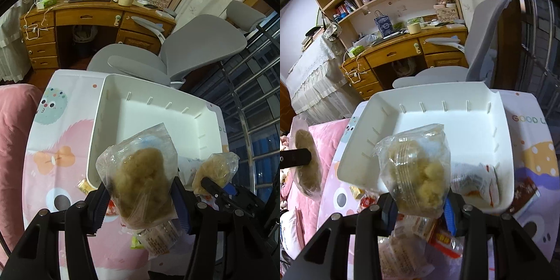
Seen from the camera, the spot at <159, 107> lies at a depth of 0.389 m.
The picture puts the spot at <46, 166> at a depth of 0.253 m.
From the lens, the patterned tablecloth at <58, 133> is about 0.284 m away.
